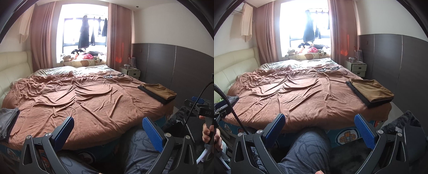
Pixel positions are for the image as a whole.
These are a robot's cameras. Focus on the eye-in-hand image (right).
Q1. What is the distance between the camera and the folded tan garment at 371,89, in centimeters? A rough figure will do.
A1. That's 50 cm.

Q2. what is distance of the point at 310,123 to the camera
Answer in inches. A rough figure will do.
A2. I'd estimate 15 in.

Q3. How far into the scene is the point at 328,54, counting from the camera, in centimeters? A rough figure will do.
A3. About 169 cm.

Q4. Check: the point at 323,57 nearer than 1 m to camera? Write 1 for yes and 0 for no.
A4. 0

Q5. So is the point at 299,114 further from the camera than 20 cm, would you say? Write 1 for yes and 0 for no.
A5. 1

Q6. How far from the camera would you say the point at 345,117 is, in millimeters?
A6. The depth is 387 mm.

